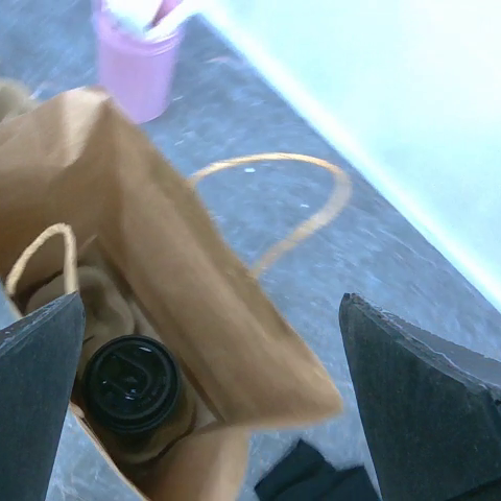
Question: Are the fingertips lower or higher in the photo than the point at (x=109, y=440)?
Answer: higher

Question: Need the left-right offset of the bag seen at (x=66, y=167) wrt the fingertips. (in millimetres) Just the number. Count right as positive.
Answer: -108

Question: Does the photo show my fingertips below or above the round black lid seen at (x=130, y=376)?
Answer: above

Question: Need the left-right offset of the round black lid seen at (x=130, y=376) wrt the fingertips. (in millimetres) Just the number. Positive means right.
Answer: -75

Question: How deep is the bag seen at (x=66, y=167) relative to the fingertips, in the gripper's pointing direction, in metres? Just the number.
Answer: 0.175

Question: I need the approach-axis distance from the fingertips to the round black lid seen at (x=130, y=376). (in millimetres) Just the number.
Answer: 87

